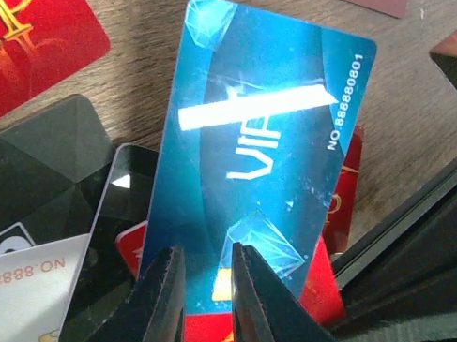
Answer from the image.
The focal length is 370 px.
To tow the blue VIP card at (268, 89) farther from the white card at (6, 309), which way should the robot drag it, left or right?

Right

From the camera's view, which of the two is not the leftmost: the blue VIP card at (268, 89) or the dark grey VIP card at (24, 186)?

The blue VIP card

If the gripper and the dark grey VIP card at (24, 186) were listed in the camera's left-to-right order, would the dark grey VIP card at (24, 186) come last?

No

